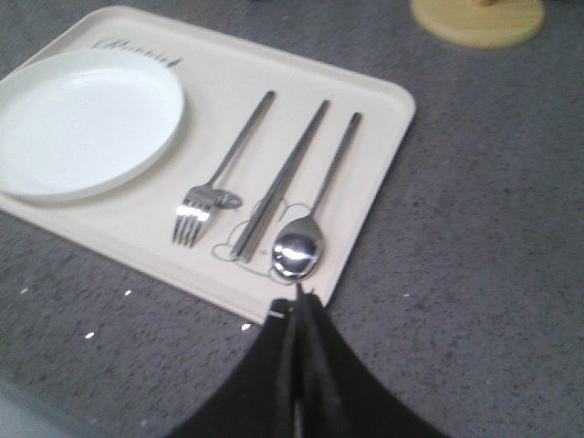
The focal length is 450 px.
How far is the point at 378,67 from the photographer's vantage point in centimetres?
47.4

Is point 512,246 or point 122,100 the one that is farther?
point 122,100

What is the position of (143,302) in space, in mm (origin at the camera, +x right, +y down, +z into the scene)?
(-100, 65, 312)

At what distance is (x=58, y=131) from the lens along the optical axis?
406 mm

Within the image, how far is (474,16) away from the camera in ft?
1.663

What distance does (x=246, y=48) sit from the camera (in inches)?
18.86

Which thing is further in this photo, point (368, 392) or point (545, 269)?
point (545, 269)

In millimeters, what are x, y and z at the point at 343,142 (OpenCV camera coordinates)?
(48, -58, 398)

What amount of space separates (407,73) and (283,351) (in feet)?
1.421

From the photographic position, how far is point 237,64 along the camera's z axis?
471 millimetres

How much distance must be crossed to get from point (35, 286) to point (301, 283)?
18.7cm

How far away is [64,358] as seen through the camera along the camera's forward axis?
288 millimetres

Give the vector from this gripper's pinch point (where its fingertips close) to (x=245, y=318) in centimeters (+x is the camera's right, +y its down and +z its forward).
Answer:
(-3.2, 4.3, 18.7)

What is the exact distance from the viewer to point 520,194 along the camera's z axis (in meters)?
0.370

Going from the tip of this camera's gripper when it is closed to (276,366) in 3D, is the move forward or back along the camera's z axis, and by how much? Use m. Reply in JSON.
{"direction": "back", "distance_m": 0.036}

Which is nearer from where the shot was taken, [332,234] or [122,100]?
[332,234]

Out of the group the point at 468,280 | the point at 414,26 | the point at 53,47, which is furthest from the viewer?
the point at 414,26

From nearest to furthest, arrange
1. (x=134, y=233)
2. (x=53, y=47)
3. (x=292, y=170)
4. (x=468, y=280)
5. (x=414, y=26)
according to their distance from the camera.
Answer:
(x=468, y=280)
(x=134, y=233)
(x=292, y=170)
(x=53, y=47)
(x=414, y=26)

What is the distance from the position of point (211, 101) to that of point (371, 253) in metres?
0.218

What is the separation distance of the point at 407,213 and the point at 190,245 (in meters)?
0.171

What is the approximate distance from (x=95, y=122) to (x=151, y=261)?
0.163 meters

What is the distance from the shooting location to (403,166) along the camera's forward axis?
38.9cm

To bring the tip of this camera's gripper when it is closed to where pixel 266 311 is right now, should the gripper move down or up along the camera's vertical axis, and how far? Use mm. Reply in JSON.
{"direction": "down", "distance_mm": 39}

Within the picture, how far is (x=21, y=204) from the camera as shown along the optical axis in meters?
0.358

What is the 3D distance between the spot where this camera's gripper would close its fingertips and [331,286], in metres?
0.191

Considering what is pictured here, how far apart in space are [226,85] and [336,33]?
0.151 meters

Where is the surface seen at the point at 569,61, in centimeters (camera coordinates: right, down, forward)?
(29.6, -15.5, 47.8)
